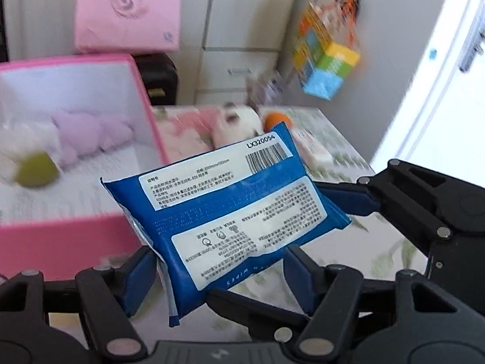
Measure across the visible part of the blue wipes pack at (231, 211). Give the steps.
True size ≈ 7.0 cm
Endpoints: (204, 153), (259, 271)
Apparent size = √((259 − 204)² + (271 − 153)²) = 130 px
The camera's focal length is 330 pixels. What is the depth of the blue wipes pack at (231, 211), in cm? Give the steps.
Depth = focal length × true size ÷ apparent size = 330 × 7.0 ÷ 130 = 17.8 cm
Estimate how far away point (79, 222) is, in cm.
21.8
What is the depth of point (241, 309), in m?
0.12
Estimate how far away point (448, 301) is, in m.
0.07
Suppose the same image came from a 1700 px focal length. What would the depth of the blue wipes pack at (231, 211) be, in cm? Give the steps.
Depth = focal length × true size ÷ apparent size = 1700 × 7.0 ÷ 130 = 91.5 cm
